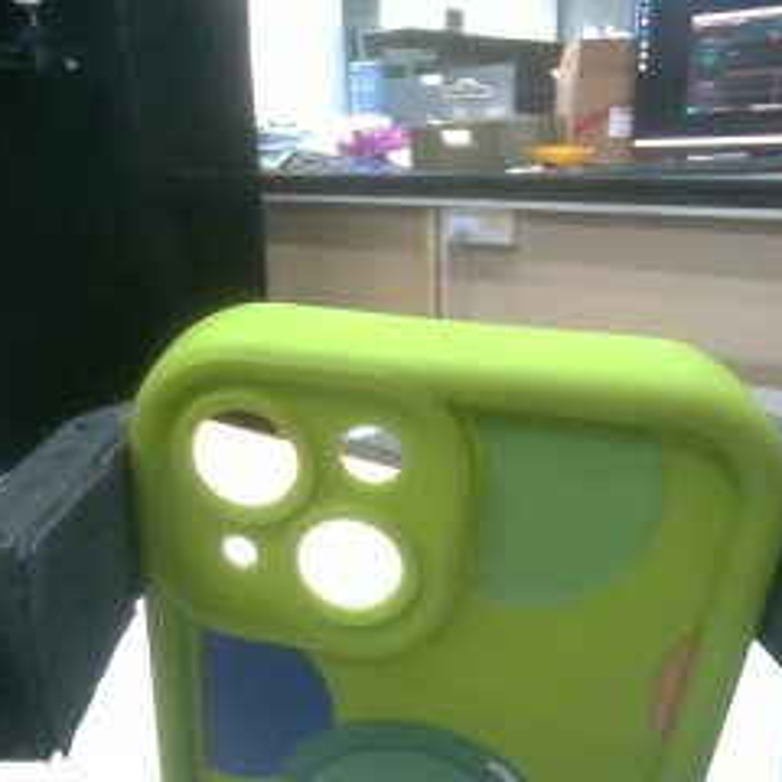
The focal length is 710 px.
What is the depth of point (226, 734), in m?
0.096
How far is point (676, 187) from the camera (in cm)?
101.8
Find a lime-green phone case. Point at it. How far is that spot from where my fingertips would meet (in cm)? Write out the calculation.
Where the fingertips would meet: pixel (417, 433), depth ≈ 11.2 cm
Lime-green phone case: pixel (464, 506), depth ≈ 8.2 cm
Ahead = object depth - fingertip depth = 8.2 - 11.2 = -3.0 cm
Right of the fingertips ≈ 0.3 cm
Down from the fingertips ≈ 0.7 cm
Straight-line distance = √(ahead² + right² + down²) = √((-3.0)² + 0.3² + 0.7²) = 3.1 cm
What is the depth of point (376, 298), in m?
1.910
